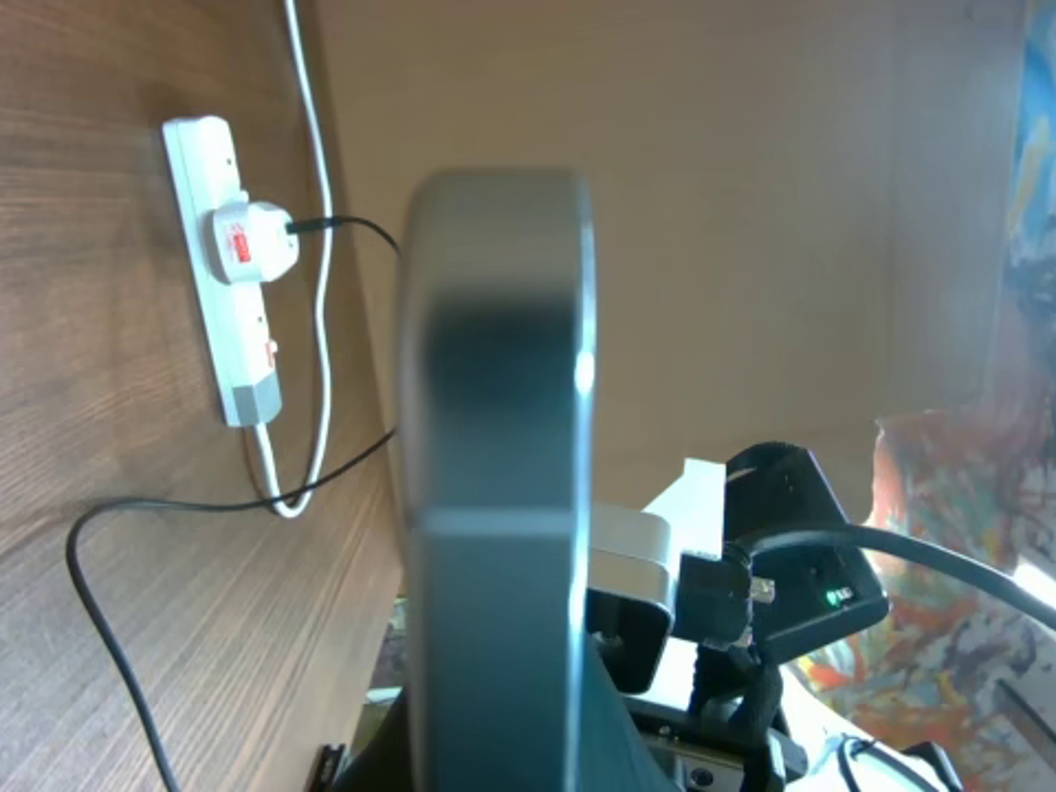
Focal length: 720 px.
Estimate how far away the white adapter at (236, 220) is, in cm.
47.5
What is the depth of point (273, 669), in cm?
53.0
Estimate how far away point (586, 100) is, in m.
0.788
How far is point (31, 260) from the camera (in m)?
0.313
